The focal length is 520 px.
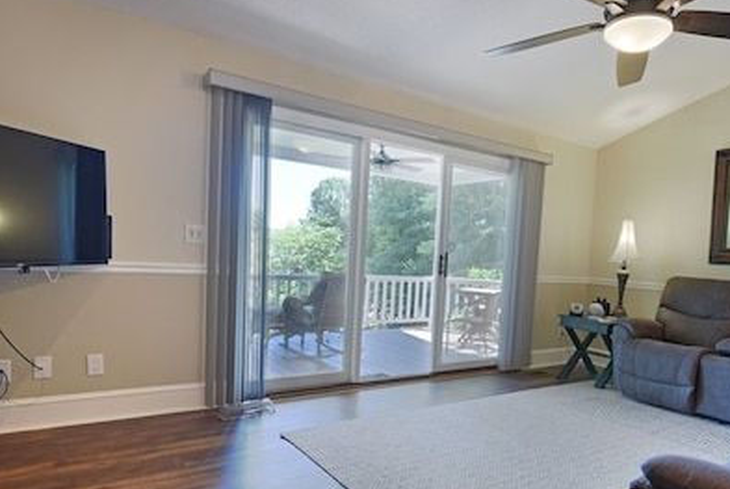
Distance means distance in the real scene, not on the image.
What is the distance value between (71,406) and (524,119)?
3.94 metres

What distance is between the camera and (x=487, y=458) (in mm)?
2526

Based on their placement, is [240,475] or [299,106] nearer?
[240,475]

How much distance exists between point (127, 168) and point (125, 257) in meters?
0.51

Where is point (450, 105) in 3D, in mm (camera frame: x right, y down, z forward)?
(729, -1117, 4296)

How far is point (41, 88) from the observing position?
3.08 meters

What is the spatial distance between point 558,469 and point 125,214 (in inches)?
109

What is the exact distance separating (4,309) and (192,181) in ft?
3.84

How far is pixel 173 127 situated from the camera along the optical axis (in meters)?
3.38

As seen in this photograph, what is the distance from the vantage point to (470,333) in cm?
474

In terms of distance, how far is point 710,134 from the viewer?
13.7 feet

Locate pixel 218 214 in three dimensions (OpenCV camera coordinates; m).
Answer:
(-0.86, -0.16, 3.40)

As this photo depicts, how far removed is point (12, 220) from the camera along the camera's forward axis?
2621 mm

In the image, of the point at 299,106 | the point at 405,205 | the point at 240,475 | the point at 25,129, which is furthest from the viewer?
the point at 405,205

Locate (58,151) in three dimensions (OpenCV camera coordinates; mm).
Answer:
(-1450, -429, 2848)

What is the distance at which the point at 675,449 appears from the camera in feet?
8.60

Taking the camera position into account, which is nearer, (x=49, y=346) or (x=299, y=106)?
(x=49, y=346)

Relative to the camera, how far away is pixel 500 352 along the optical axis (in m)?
4.66

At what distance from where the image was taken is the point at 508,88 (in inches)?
159

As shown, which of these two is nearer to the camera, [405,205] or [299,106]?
[299,106]

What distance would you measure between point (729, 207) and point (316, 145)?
3.35 metres

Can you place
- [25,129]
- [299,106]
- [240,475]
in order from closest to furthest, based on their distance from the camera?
[240,475] < [25,129] < [299,106]

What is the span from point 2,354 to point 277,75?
2.22 m
